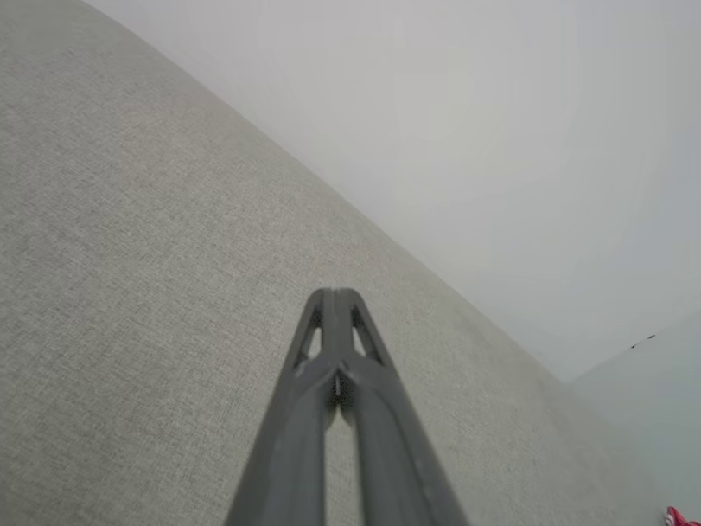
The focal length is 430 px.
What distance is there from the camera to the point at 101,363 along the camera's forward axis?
0.606ft

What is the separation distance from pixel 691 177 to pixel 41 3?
834 millimetres

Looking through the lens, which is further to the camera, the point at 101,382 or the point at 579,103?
the point at 579,103

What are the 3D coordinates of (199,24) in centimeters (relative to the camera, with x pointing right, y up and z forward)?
(-19.6, 30.9, 52.8)

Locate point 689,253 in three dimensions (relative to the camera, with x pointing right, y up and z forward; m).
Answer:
(0.557, 0.015, 0.704)

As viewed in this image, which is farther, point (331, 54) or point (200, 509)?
point (331, 54)

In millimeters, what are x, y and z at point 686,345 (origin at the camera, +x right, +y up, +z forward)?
(637, -157, 820)

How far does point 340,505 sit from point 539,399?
317 mm

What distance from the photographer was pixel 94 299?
0.651ft

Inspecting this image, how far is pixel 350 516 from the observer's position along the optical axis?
0.219 meters

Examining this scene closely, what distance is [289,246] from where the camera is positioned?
32.7 cm

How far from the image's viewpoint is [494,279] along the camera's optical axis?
2.485ft

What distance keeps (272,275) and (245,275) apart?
0.077ft

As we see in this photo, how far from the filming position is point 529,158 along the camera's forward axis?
628mm

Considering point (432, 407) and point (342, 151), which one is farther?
point (342, 151)

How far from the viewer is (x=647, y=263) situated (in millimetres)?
720

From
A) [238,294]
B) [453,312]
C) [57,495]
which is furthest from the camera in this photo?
[453,312]

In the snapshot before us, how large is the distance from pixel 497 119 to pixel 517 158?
2.74 inches

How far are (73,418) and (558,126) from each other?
64.2 centimetres

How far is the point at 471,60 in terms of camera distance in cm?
55.5

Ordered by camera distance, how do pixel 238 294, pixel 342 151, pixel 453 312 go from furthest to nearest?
1. pixel 342 151
2. pixel 453 312
3. pixel 238 294

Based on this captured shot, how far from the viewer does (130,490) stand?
0.552ft

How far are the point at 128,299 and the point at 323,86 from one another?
1.533 ft
